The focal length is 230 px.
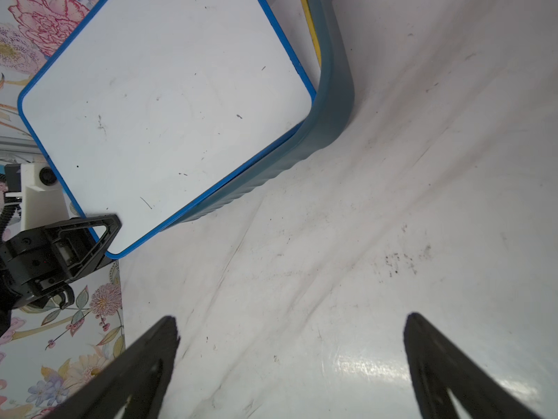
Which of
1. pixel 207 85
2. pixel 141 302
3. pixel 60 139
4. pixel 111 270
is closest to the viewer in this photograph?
pixel 207 85

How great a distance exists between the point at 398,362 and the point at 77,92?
0.396m

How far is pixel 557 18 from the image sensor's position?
12.6cm

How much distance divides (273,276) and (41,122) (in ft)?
1.046

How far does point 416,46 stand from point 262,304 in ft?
0.953

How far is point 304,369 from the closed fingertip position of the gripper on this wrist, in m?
0.195

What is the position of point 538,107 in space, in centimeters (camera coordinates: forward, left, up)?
(13.2, -15.6, 5.7)

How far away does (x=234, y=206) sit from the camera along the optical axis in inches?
13.25

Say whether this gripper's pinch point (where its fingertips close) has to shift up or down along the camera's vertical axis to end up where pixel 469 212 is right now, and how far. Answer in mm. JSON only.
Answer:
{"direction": "up", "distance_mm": 46}

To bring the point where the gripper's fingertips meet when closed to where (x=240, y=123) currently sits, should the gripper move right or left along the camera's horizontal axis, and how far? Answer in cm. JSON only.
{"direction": "left", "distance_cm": 3.9}

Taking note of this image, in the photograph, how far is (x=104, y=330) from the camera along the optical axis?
733mm

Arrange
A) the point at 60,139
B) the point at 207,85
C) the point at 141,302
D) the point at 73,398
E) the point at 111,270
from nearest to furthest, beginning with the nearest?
1. the point at 73,398
2. the point at 207,85
3. the point at 60,139
4. the point at 141,302
5. the point at 111,270

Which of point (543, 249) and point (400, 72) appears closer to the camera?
point (543, 249)

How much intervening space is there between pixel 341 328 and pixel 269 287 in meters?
0.099

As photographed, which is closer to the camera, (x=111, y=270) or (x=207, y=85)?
(x=207, y=85)

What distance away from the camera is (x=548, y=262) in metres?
0.131

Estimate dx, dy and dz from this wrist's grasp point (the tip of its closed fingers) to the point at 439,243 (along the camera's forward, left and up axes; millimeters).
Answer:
(71, -113, 25)

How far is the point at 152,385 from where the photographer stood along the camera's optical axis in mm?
85

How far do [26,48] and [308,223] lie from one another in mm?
630

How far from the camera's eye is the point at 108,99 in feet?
0.813

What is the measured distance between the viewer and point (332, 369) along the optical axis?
0.231 metres

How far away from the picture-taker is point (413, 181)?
0.588 ft

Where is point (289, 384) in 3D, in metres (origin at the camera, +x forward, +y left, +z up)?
(0.270, -0.013, -0.183)

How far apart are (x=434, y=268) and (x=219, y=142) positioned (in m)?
0.204

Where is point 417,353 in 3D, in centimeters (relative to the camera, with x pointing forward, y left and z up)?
(8.8, -5.2, -5.0)

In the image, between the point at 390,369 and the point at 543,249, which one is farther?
the point at 390,369

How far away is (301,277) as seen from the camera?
255 millimetres
